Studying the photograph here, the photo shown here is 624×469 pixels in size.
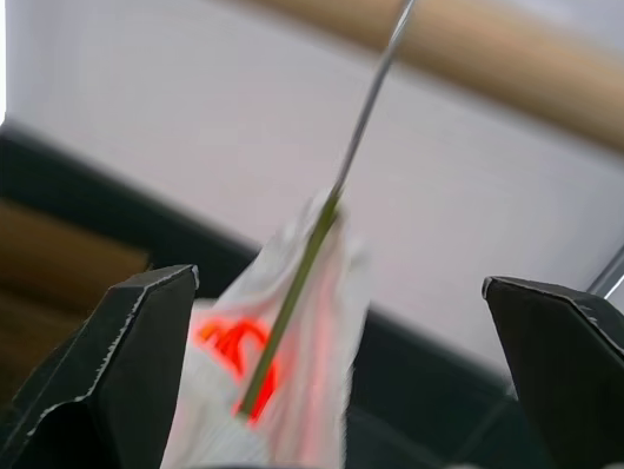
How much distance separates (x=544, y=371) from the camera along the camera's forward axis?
0.083 m

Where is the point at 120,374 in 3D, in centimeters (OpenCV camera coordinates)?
(-2.7, 2.0, 6.4)

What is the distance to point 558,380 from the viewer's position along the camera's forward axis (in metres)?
0.078

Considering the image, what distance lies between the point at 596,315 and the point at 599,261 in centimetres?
77.4

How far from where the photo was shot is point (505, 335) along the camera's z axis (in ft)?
0.326

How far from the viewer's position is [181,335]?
0.097 m

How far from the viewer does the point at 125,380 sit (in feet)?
0.214

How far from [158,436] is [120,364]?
0.021 m

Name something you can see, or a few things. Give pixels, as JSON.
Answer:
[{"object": "wire hanger", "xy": [325, 212]}]

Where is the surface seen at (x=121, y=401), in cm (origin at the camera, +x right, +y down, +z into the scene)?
(-2.7, 2.4, 6.4)

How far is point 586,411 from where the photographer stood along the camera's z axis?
7.2cm

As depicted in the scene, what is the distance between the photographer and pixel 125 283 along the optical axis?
0.273 ft

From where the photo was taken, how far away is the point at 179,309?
9.5cm

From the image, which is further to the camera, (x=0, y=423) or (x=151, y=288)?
(x=151, y=288)
